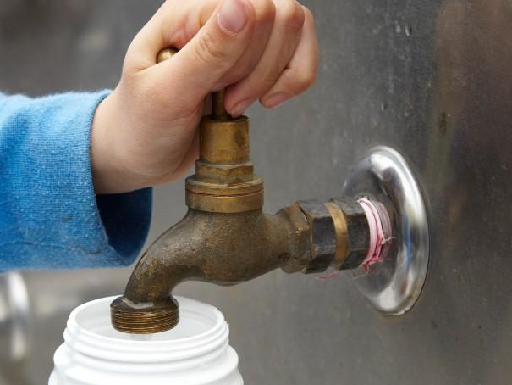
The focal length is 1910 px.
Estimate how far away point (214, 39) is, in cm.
70.7
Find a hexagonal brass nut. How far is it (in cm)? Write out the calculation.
Position in the image: (319, 236)
Opposite edges: (316, 202), (322, 271)
Span in the image = √((322 − 316)² + (271 − 202)²) = 69 px
Real span ≈ 2.7 cm
Depth = focal length × real span ÷ span in the image = 1910 × 2.7 ÷ 69 = 74.7 cm
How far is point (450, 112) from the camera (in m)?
0.721
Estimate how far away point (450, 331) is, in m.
0.735
